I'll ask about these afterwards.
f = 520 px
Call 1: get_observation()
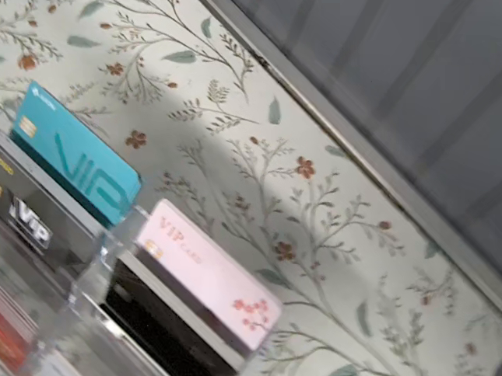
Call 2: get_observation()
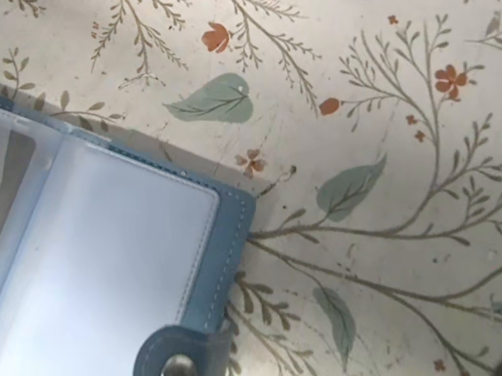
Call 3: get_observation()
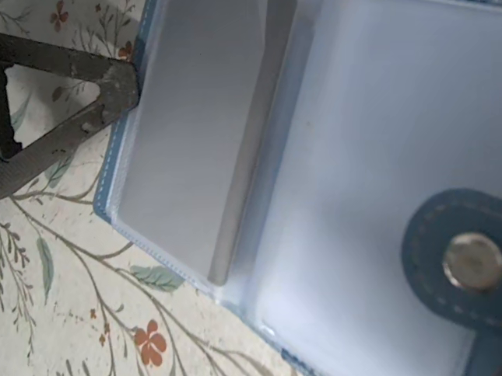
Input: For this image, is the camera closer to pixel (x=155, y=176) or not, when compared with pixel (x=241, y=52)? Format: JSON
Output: {"value": false}
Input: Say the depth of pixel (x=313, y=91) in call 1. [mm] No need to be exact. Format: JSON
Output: {"value_mm": 517}
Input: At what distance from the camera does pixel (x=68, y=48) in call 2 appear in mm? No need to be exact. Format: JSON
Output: {"value_mm": 203}
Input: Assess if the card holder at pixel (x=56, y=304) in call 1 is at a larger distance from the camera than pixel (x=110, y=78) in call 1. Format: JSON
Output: {"value": false}
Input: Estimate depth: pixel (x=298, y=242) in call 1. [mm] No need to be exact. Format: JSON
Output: {"value_mm": 430}
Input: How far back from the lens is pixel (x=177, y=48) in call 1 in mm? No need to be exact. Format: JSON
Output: {"value_mm": 483}
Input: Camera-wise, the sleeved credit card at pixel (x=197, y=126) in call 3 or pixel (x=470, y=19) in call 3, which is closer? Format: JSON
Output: {"value": "pixel (x=470, y=19) in call 3"}
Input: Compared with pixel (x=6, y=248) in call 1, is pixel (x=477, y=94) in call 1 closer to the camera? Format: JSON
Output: {"value": false}
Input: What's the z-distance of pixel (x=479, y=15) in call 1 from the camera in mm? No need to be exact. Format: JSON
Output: {"value_mm": 365}
